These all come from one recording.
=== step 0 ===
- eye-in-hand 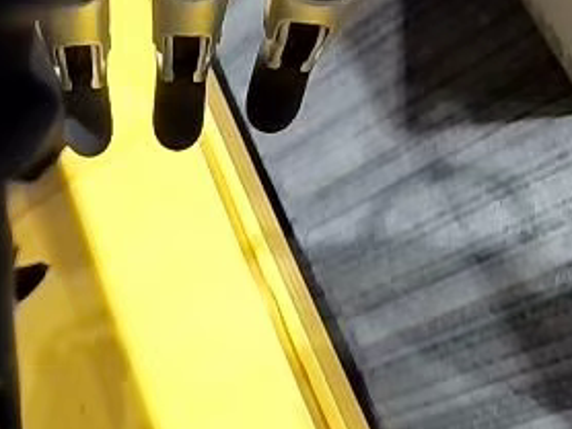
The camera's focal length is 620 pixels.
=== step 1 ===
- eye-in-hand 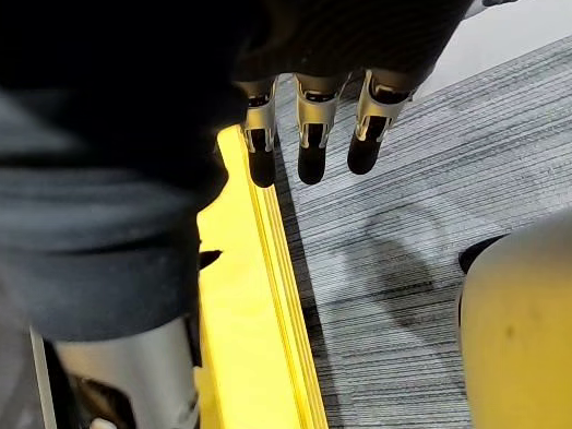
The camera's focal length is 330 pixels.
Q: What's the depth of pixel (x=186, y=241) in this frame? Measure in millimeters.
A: 64 mm
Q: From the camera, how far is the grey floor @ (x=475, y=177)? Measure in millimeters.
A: 506 mm
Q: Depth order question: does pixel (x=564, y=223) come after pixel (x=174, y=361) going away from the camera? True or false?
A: true
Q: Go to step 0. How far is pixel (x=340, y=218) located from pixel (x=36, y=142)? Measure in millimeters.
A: 579 mm
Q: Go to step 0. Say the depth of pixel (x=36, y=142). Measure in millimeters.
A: 57 mm
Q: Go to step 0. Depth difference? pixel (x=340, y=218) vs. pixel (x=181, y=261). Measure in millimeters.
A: 181 mm
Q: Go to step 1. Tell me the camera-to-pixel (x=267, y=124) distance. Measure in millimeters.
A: 146 mm
